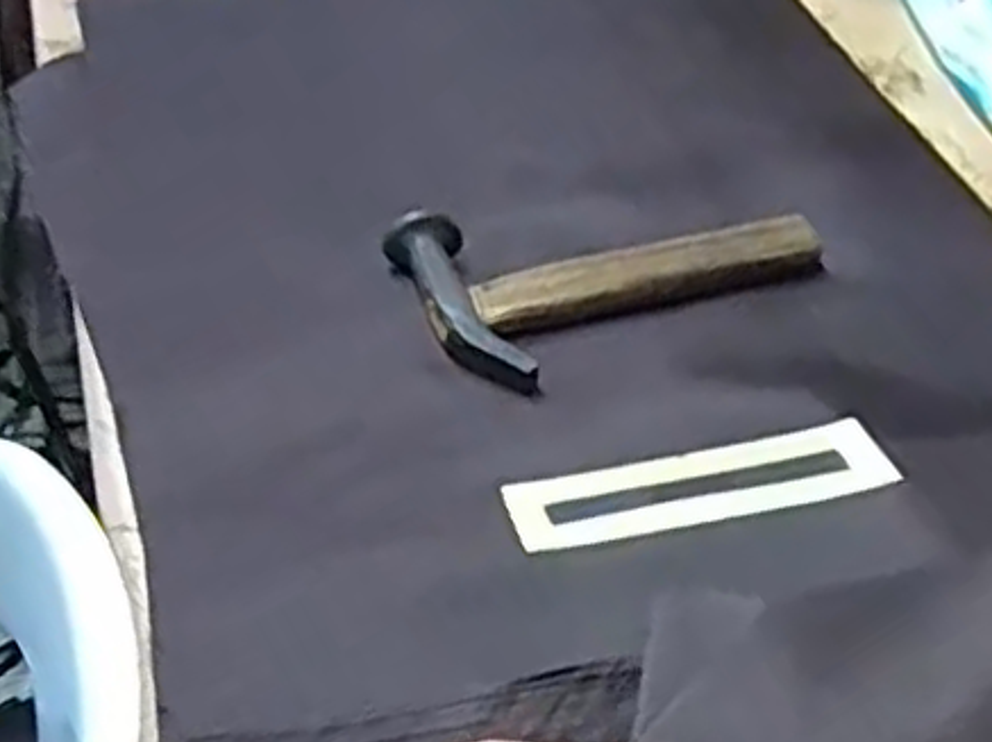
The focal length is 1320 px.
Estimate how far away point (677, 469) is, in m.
0.553
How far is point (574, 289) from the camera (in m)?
0.652
